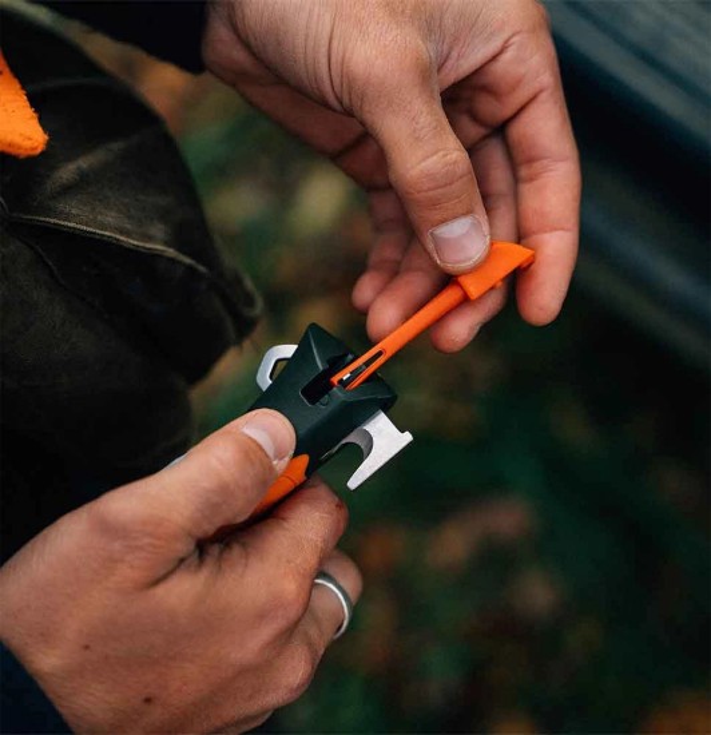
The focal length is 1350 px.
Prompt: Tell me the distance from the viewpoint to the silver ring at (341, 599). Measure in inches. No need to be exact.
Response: 14 in

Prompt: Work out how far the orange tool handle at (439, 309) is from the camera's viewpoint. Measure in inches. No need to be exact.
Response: 14 in

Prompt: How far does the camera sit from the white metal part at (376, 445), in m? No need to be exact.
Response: 0.34 m

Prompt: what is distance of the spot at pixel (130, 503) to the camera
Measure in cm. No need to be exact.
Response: 30 cm

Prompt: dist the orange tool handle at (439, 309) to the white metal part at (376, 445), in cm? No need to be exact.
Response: 4 cm

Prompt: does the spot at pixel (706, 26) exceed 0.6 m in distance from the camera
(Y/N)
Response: N

